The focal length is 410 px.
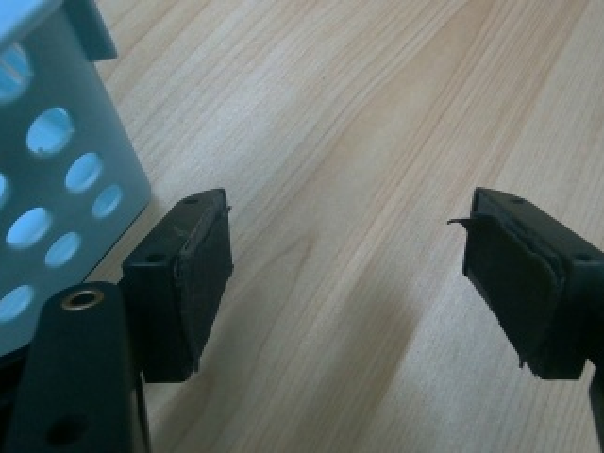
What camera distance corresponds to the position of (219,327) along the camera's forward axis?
0.116 meters

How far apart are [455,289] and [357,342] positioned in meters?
0.035

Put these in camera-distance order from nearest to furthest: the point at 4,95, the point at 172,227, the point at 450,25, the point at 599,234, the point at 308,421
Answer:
the point at 4,95
the point at 172,227
the point at 308,421
the point at 599,234
the point at 450,25

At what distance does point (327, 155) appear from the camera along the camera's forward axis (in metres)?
0.138

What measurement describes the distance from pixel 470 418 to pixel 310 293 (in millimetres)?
57

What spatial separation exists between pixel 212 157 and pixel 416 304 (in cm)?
7.9

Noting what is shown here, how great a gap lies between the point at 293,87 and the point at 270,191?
0.042 metres

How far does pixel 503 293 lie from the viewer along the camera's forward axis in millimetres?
86

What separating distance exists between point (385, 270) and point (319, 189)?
33mm

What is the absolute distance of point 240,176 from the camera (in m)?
0.133

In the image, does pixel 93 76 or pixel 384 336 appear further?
pixel 384 336

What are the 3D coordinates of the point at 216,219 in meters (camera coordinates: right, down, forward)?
(-0.019, -0.001, 0.091)

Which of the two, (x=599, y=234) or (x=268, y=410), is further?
(x=599, y=234)

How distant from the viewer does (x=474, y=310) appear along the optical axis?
123 mm

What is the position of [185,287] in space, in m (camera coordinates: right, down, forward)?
(-0.020, 0.011, 0.073)

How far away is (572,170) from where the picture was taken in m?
0.144

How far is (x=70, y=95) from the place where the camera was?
7.4cm

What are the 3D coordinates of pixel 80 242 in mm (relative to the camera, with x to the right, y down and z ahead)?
(-54, 4, 103)

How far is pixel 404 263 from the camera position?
0.126 metres

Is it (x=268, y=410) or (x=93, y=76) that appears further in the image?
(x=268, y=410)

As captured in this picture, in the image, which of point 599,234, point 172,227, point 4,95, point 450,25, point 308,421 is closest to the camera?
point 4,95

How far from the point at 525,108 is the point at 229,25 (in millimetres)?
117

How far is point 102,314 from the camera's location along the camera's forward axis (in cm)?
6.6
